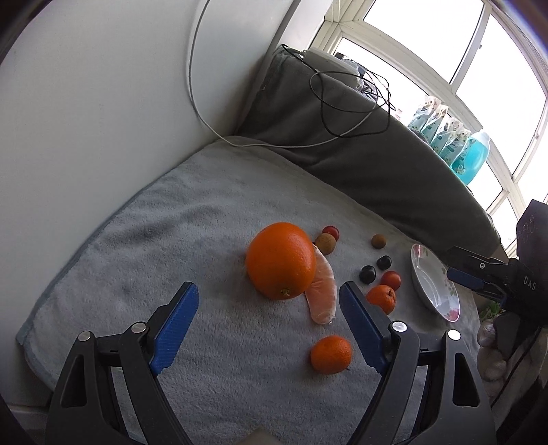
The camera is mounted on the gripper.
**Question:** If I poke the left side of the large orange at (280, 258), as seen in the image, does it move closer to the dark fruit at (368, 274)?
**Answer:** yes

**Question:** From the camera's view, which side of the dark fruit at (368, 274) faces away from the large orange at (280, 258), left or right, so a sideways reach there won't hit the large orange at (280, 258)?
**Answer:** right

**Question:** Compared with the dark fruit at (368, 274), does the large orange at (280, 258) need the focus ring turned more toward minimum focus?
**Answer:** yes

**Question:** For which would a laser rangefinder at the camera measure a longer light flight time: the dark fruit at (368, 274) or the large orange at (280, 258)?
**Answer:** the dark fruit

